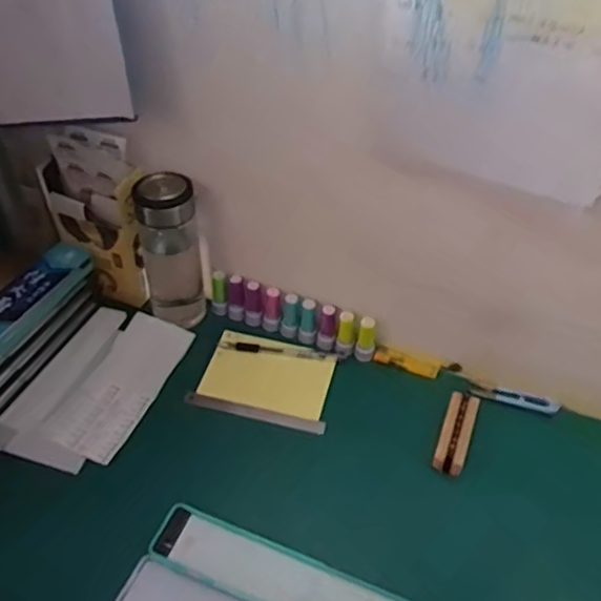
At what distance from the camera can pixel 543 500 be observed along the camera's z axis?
0.720m

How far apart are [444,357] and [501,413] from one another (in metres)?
0.090

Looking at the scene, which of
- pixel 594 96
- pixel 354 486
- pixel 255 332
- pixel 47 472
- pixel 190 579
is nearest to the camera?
pixel 594 96

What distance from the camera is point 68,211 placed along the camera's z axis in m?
0.781

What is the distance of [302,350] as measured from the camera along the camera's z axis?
789 millimetres

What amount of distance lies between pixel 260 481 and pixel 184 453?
9.0 centimetres

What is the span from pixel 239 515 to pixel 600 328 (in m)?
0.447

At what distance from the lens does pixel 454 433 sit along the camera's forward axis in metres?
0.676

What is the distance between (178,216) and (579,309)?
452mm

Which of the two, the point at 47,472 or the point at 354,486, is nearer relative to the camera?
the point at 47,472

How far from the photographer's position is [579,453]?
0.717 meters

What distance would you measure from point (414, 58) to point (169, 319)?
1.451 feet

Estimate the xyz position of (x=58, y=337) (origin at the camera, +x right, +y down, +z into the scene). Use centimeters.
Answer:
(-29.5, 4.5, 77.0)

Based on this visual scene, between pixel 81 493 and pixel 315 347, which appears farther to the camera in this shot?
pixel 315 347

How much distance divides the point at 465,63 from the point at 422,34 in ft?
0.151

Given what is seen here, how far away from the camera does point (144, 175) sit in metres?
0.722

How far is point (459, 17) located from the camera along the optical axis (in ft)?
1.651

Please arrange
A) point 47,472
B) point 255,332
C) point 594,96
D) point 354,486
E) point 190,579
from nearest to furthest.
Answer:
1. point 594,96
2. point 190,579
3. point 47,472
4. point 354,486
5. point 255,332

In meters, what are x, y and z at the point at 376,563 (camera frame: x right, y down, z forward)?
(0.089, 0.308, 0.738)

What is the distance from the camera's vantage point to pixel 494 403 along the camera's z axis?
73.7cm

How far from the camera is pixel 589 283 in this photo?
666 millimetres

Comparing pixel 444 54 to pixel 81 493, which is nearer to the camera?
pixel 444 54

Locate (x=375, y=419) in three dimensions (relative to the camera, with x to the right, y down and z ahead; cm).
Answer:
(8.7, 13.8, 73.3)
